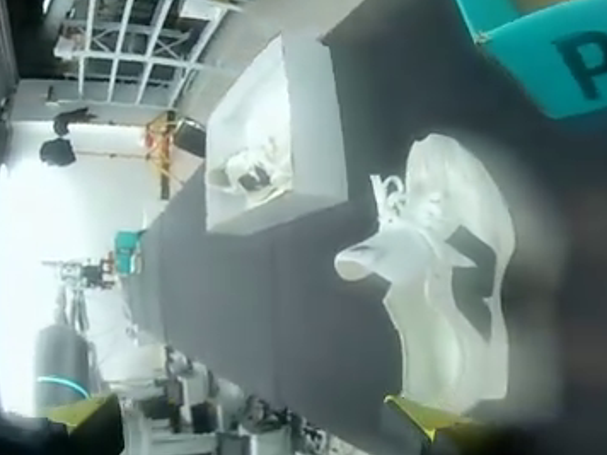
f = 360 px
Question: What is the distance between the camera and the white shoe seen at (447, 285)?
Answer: Roughly 0.291 metres.

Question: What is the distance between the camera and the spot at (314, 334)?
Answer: Roughly 0.604 metres.

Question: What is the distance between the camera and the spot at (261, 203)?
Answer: Roughly 0.570 metres.

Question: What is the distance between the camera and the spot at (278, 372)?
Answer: Roughly 0.696 metres.

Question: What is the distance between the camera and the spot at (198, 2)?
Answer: Roughly 2.788 metres.

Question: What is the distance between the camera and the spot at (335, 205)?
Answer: Roughly 0.574 metres.

